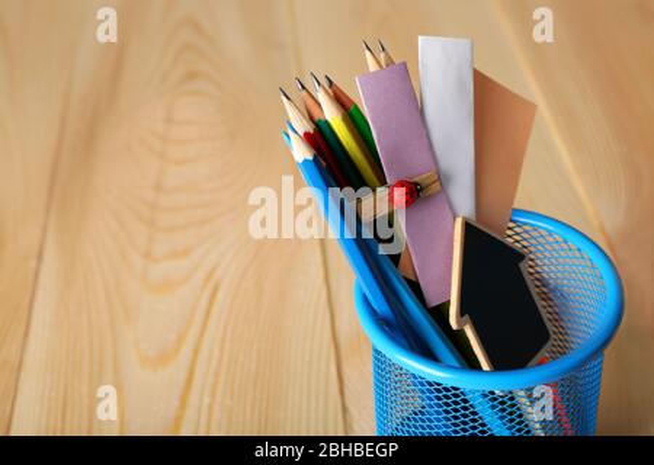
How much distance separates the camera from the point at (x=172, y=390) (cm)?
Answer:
About 53.7 cm
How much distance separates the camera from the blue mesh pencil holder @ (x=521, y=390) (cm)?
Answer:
About 43.7 cm
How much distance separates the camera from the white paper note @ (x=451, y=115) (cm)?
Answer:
About 45.2 cm
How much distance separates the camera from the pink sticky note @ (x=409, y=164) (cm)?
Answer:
About 44.6 cm
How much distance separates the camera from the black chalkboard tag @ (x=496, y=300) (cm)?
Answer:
About 44.3 cm
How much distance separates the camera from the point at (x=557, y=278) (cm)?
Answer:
About 50.4 cm
